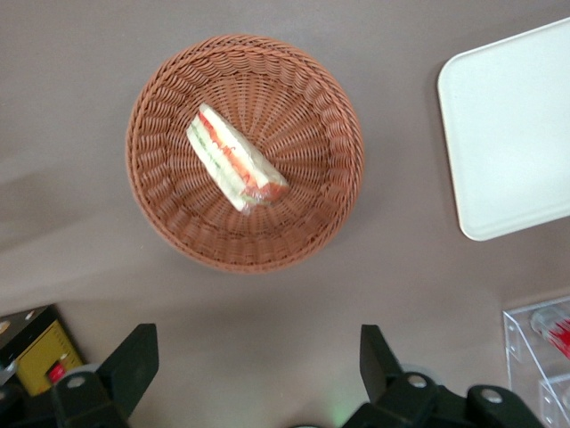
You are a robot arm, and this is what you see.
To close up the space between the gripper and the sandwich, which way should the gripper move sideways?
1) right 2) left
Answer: 2)
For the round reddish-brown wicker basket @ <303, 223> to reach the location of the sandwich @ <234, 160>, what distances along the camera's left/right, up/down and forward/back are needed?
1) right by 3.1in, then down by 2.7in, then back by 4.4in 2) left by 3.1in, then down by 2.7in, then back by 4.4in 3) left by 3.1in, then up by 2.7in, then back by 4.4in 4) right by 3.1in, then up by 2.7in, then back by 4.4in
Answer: 3)
